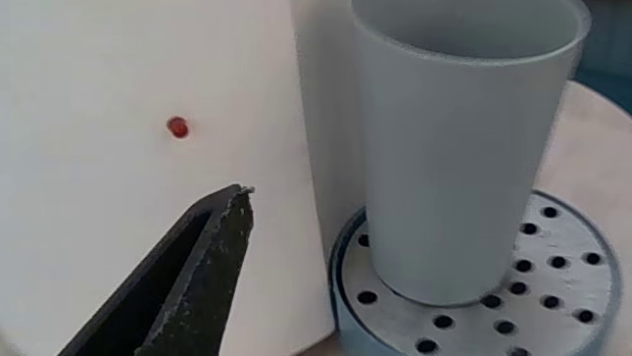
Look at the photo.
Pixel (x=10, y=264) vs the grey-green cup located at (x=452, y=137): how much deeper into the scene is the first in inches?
Along the optical axis, pixel (x=10, y=264) lies beyond the grey-green cup located at (x=452, y=137) by 2.3 inches.

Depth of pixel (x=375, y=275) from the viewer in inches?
The distance between the lens and pixel (x=375, y=275) is 11.1 inches.

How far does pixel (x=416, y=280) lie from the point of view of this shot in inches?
From the viewpoint of this photo, pixel (x=416, y=280) is 10.2 inches away.

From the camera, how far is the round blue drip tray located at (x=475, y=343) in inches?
The camera is separated from the round blue drip tray located at (x=475, y=343) by 9.6 inches.

